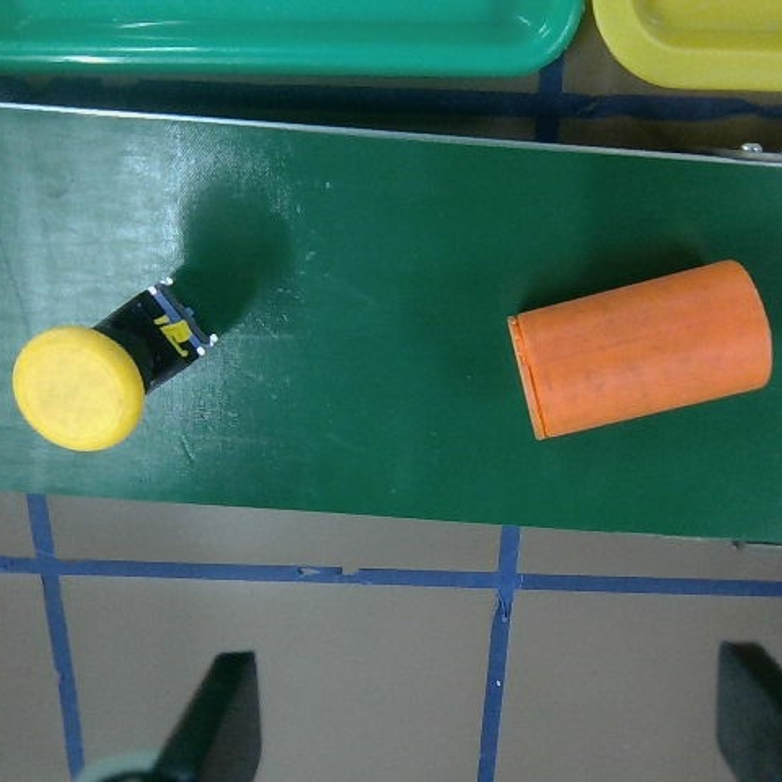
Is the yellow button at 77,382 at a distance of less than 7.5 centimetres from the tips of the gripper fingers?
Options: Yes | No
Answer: No
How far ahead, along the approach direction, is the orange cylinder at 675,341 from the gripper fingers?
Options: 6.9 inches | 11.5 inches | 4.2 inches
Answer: 4.2 inches
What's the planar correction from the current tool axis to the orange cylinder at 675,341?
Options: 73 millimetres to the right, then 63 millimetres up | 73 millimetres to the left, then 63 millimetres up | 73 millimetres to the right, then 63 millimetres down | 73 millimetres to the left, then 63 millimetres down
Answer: 73 millimetres to the right, then 63 millimetres up
